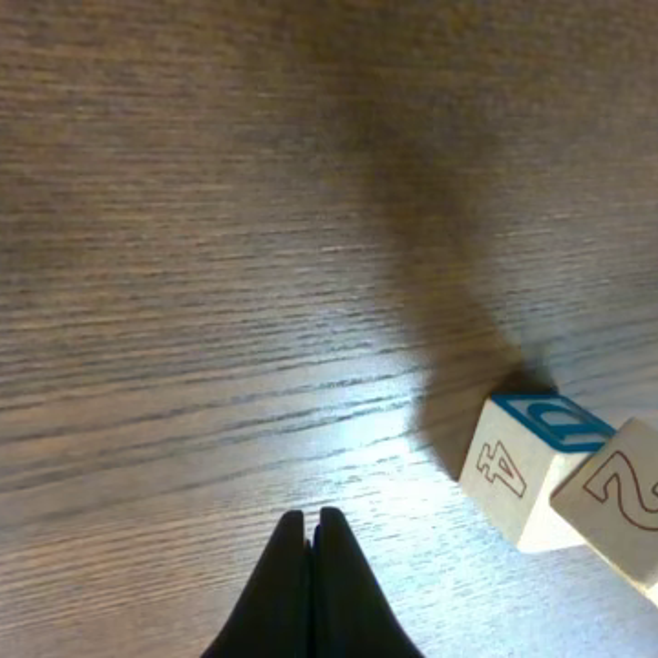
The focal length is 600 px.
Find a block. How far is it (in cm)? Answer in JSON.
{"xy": [538, 435], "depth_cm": 14.8}
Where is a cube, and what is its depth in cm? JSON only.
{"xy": [647, 494], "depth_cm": 13.0}
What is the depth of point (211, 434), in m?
0.137
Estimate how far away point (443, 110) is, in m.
0.128
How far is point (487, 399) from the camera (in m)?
0.166
